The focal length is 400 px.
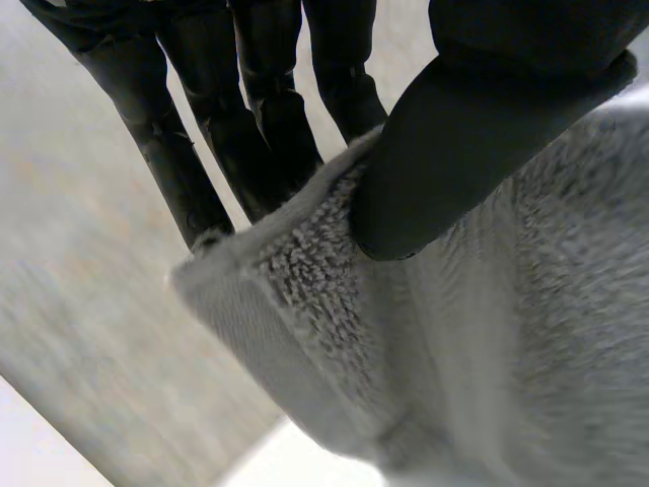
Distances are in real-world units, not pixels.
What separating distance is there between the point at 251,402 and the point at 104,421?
231mm

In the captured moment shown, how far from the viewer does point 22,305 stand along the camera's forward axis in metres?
0.605

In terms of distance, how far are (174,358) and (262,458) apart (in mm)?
213

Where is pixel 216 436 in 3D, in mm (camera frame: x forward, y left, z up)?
(668, 184, -321)

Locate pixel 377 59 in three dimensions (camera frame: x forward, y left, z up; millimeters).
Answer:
(770, -101, 365)

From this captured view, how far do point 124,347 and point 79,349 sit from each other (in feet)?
0.213

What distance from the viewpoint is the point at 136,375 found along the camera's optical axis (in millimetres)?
642

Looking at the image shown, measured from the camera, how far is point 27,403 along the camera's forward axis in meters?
0.602

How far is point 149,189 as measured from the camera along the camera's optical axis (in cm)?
65.6

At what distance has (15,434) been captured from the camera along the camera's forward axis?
1.895 ft

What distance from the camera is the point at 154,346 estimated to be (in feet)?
2.135

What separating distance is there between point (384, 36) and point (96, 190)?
59.9 cm

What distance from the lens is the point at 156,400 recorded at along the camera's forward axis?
2.126ft

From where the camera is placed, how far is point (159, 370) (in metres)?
0.651

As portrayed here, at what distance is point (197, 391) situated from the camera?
0.664 metres

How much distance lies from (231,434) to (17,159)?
557 millimetres

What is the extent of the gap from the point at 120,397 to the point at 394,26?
0.837 meters

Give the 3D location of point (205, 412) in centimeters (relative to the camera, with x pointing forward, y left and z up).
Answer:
(66.5, 20.2, -27.8)
